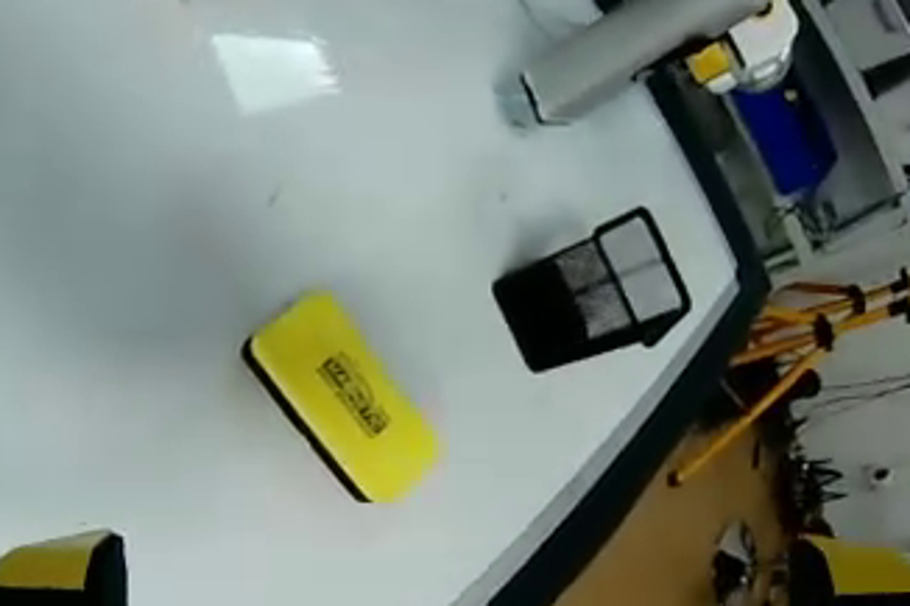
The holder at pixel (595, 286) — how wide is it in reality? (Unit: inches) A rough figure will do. 3
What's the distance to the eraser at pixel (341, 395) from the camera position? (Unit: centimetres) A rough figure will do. 29
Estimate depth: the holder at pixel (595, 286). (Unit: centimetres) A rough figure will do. 35
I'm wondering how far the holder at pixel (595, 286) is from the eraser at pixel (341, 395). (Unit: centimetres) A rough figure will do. 16
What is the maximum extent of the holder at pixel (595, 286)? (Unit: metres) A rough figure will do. 0.12
